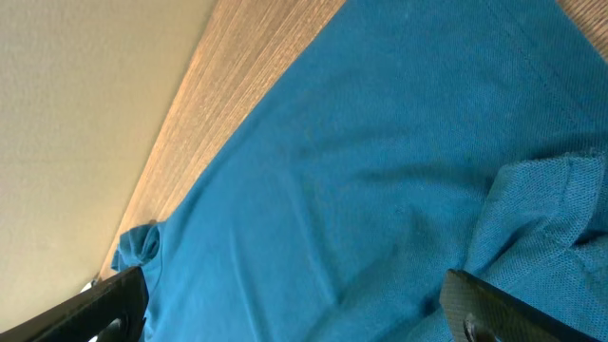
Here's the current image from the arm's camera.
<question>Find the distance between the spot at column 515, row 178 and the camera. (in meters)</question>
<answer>0.140 m</answer>
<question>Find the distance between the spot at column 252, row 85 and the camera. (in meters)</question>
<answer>0.318 m</answer>
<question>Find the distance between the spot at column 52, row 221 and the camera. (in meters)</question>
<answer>0.498 m</answer>
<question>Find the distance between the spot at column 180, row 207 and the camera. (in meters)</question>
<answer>0.408 m</answer>
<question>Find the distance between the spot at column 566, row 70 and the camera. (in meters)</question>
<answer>0.150 m</answer>
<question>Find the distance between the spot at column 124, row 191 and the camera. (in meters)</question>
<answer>0.540 m</answer>
